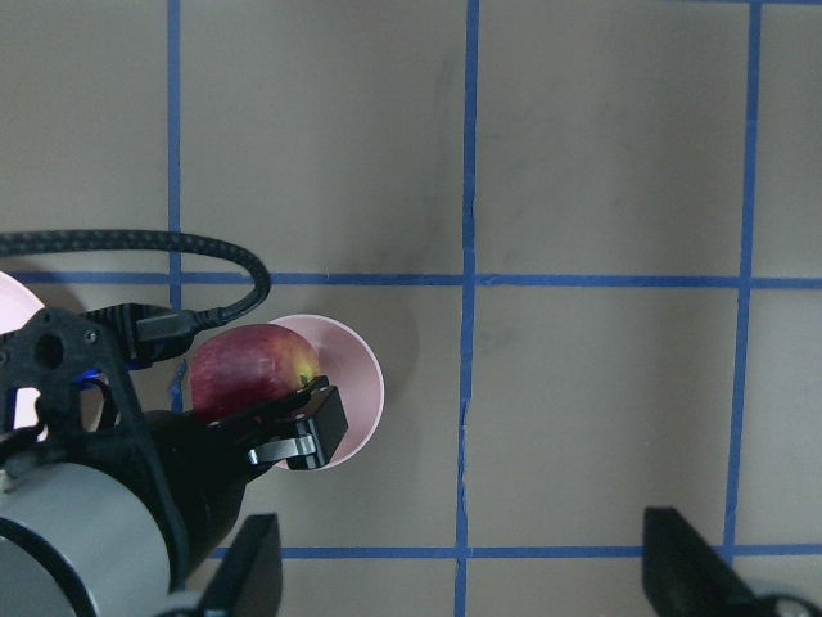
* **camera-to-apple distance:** 348 millimeters.
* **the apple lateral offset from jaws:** Left 104 millimeters.
